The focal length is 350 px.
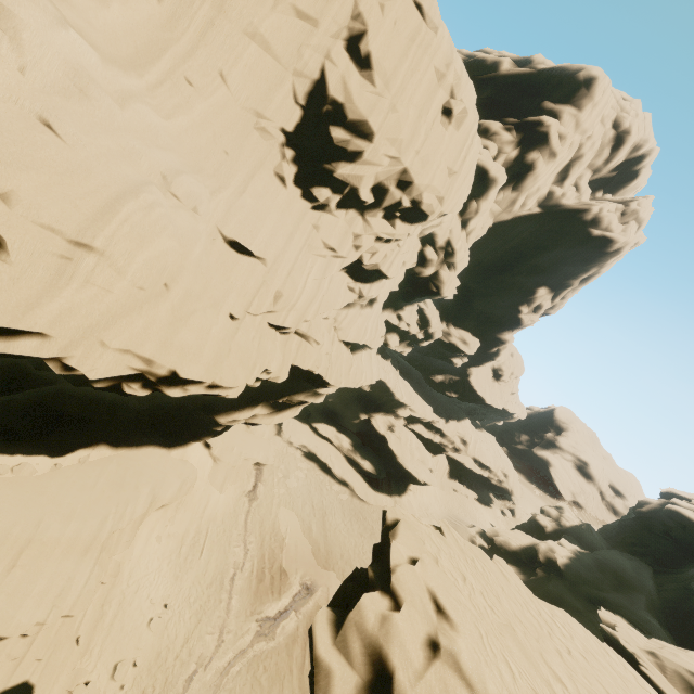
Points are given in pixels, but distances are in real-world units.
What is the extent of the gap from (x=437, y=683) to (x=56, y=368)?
8.92 m

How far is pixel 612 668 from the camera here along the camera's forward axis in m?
10.5

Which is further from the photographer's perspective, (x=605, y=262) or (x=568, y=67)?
(x=605, y=262)

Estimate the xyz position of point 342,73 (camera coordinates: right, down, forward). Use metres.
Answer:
(-0.20, -11.04, 13.99)

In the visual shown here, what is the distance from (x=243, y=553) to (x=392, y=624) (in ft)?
71.6

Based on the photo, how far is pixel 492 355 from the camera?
50969mm

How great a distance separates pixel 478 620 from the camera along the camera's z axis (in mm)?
7262

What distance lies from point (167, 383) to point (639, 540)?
155ft

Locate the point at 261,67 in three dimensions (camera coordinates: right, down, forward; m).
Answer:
(-2.99, -9.82, 12.20)

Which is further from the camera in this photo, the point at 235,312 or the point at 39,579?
the point at 39,579

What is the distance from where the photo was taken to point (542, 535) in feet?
121

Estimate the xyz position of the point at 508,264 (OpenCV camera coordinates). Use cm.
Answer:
(1843, -950, 3972)

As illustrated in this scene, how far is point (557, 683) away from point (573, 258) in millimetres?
41703

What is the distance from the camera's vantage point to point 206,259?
35.8 feet

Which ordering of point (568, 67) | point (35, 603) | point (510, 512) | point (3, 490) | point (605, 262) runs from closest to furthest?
1. point (35, 603)
2. point (3, 490)
3. point (568, 67)
4. point (605, 262)
5. point (510, 512)

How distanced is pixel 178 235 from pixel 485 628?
11249 millimetres

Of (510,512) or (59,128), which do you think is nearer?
(59,128)

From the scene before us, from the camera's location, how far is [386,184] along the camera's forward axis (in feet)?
51.9

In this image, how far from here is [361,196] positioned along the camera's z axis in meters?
15.6

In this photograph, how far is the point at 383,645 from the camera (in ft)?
20.7

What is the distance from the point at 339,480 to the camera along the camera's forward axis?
115 ft

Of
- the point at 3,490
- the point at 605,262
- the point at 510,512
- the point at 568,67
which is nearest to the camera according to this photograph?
the point at 3,490

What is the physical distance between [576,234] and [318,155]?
3347 cm
